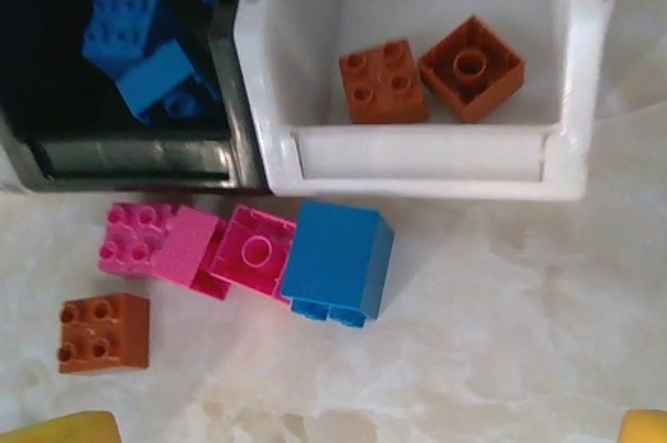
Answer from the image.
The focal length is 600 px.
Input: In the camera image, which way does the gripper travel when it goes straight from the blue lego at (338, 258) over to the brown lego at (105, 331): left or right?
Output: left
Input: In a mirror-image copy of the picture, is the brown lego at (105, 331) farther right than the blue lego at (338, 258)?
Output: yes
